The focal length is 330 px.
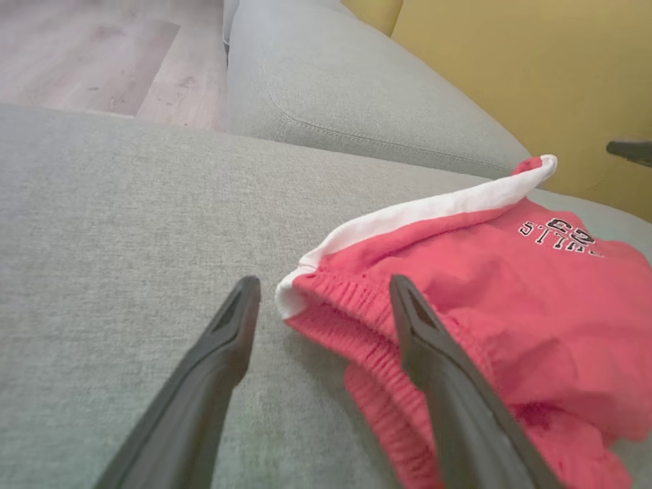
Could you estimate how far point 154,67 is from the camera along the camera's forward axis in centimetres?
127.9

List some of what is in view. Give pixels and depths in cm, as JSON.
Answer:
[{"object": "yellow backrest", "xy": [568, 81], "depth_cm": 66.1}, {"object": "wood floor", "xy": [58, 62], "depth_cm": 108.8}]

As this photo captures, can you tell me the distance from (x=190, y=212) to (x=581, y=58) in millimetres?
815

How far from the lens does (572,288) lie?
18.5 cm

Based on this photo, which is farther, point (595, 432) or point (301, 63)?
point (301, 63)

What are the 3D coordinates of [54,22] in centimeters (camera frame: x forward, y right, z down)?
(134.6, -113.2, -93.0)

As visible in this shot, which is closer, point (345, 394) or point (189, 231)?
point (345, 394)

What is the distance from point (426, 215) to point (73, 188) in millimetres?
192

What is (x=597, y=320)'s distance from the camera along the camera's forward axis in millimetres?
159

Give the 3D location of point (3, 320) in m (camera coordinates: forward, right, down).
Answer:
(0.108, -0.112, 0.026)

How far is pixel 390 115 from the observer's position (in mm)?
520

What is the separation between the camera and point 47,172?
0.563 feet

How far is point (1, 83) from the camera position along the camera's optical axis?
35.56 inches

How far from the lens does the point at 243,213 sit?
18.8 cm

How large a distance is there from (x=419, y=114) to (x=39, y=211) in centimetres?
53.4

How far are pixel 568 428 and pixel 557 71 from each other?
814 millimetres

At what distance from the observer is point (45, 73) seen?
1.015 metres

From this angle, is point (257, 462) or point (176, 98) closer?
point (257, 462)
